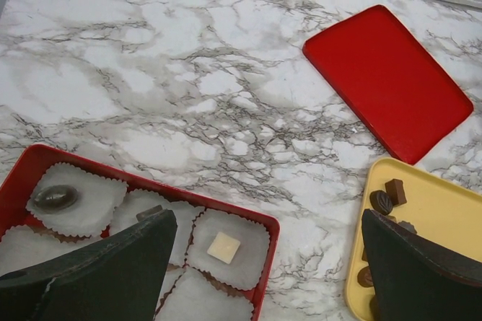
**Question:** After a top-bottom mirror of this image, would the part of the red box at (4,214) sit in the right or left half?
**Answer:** left

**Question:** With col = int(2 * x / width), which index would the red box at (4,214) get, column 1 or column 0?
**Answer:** column 0

